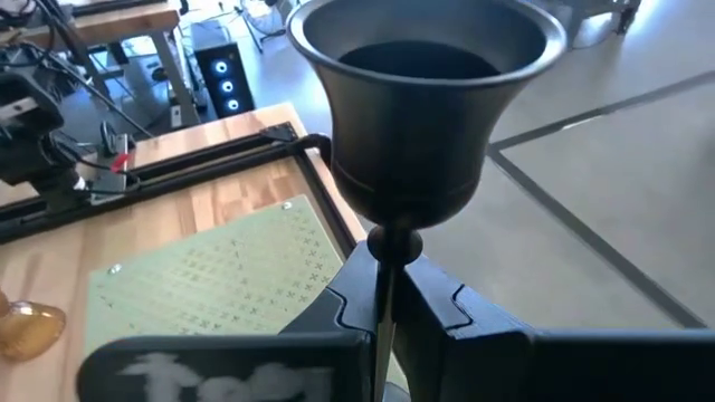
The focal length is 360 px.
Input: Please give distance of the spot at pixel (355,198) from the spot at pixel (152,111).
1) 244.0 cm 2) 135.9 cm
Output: 1)
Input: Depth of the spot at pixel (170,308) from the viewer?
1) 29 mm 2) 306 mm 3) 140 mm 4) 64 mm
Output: 2)
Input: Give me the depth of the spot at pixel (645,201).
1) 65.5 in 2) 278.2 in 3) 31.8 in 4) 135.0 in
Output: 1)
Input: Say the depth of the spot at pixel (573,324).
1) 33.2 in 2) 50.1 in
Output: 2)
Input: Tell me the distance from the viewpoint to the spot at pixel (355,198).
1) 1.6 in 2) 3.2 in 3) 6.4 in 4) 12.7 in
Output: 2)
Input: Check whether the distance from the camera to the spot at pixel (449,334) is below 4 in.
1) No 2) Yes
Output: 2)
